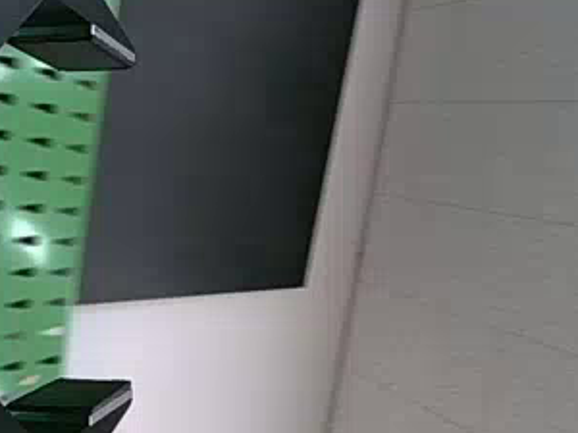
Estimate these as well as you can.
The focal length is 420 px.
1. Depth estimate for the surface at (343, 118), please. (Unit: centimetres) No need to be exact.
120 cm.
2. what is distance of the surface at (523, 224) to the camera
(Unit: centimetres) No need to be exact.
99 cm.
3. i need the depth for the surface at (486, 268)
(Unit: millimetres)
1045 mm.
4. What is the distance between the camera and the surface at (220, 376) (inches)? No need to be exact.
42 in.
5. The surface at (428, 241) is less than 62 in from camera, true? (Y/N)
Y.
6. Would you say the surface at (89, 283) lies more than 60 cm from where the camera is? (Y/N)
Y.
